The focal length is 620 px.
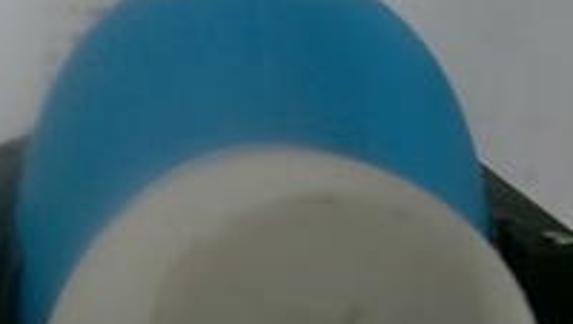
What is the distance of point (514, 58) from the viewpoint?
0.293 metres

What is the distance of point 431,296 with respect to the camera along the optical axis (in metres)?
0.063

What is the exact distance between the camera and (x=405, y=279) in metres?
0.063

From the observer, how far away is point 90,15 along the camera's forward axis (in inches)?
10.79

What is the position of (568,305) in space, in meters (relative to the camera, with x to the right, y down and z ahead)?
(0.034, 0.018, 0.086)

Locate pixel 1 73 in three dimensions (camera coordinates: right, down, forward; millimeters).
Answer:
(-134, -42, 273)

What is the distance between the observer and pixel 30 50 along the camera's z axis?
0.897 ft

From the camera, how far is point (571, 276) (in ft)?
0.281

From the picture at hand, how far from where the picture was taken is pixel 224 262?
6.0cm

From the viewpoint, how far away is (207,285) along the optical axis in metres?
0.059

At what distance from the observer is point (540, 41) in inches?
11.53
